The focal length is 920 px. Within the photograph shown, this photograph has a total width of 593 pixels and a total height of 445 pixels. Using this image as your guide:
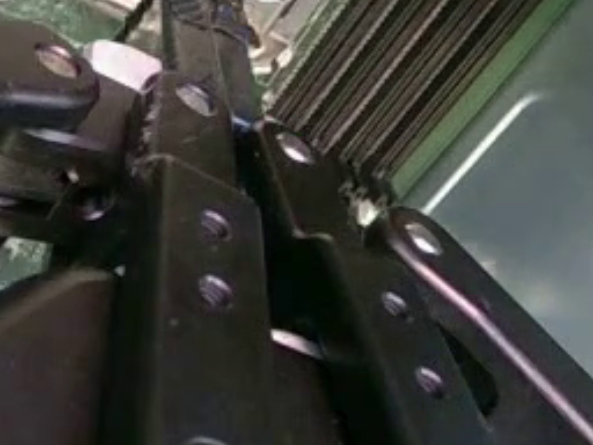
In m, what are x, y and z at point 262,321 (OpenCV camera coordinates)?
(-0.003, 0.009, 0.086)

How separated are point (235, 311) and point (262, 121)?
0.174ft

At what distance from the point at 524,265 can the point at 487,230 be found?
16 millimetres

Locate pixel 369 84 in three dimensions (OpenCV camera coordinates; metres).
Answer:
(0.017, -0.033, 0.223)

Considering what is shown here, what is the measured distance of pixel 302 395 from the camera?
9.0 cm

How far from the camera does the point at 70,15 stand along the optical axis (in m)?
0.199

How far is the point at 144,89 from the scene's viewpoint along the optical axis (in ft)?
0.412

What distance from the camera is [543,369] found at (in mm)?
113

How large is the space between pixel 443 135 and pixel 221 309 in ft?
0.531

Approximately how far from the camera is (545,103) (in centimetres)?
22.1

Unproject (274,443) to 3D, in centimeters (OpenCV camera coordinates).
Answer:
(-0.2, 1.6, 7.3)

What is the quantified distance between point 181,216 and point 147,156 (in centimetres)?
1.5

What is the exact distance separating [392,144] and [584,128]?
45mm

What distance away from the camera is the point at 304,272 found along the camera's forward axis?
105 millimetres

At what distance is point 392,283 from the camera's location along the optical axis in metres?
0.104

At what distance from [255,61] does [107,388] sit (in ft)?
0.481

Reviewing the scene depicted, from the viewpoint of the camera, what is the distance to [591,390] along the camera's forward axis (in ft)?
0.375

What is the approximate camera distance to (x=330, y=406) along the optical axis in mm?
91
